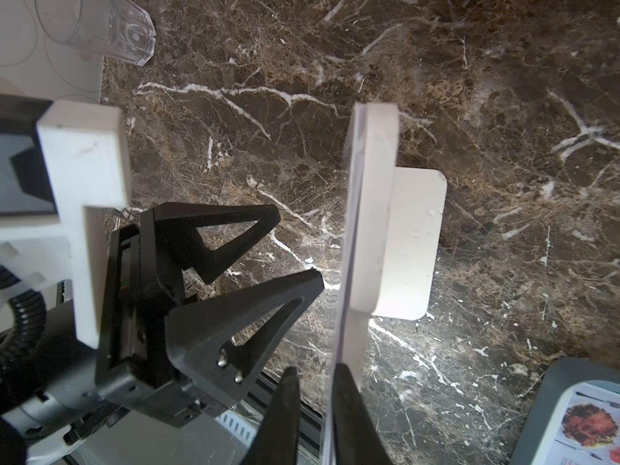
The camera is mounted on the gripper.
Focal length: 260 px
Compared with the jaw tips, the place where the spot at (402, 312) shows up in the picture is higher.
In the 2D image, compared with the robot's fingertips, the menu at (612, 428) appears lower.
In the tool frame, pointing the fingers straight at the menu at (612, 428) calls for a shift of 26.6 centimetres to the right and 16.5 centimetres down.
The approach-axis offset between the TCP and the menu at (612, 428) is 7.5 centimetres.
